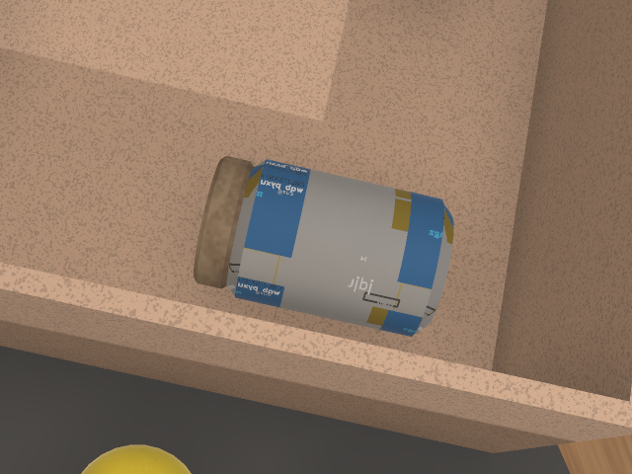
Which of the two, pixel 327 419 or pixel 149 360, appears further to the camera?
pixel 327 419

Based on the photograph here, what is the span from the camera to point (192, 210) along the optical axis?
450 mm

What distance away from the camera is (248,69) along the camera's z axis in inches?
18.61

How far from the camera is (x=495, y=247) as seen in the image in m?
0.459

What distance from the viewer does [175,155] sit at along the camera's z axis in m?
0.457

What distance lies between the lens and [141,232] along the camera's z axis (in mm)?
445

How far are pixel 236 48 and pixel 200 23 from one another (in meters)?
0.023

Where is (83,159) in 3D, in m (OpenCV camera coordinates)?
(-0.115, -0.038, 0.452)

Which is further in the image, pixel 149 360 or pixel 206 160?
pixel 206 160

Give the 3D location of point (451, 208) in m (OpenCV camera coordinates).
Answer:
(0.069, -0.014, 0.462)

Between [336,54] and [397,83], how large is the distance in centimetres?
3.6

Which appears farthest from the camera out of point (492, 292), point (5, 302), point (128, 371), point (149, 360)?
point (492, 292)

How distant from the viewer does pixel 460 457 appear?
0.433 metres

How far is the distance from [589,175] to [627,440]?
6.09 inches

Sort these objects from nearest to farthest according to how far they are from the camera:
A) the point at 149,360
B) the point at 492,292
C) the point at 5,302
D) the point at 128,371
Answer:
the point at 5,302 → the point at 149,360 → the point at 128,371 → the point at 492,292

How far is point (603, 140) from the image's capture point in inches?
13.84

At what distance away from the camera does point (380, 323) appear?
0.403 meters

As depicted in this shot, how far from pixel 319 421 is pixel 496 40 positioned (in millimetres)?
223

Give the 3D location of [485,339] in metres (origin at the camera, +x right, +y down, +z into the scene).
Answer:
(0.083, 0.050, 0.446)

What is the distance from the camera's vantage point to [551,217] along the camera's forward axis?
1.308ft

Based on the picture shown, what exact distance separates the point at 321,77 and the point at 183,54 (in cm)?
7.2

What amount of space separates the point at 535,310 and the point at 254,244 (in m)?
0.124
